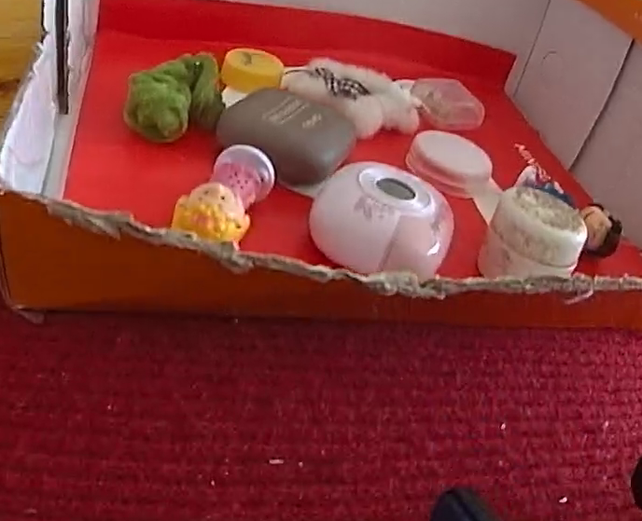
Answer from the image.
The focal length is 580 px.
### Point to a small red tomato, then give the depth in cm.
I can't find the small red tomato in this picture.

### At what distance from the camera does the white round lid near (450, 156) appear? No need to be exact. Answer in a sentence.
The white round lid near (450, 156) has a depth from the camera of 25 cm.

### What is the depth value of the red knitted mat near (98, 410)? No need to be exact. Answer in a sentence.
In this image, the depth of the red knitted mat near (98, 410) is roughly 13 cm.

### Where in the image can you see a small yellow figurine?
(210, 214)

### I want to know how far the grey-brown oval case is from the camera. No need to be exact. Answer in a sentence.
Seen from the camera, the grey-brown oval case lies at a depth of 21 cm.

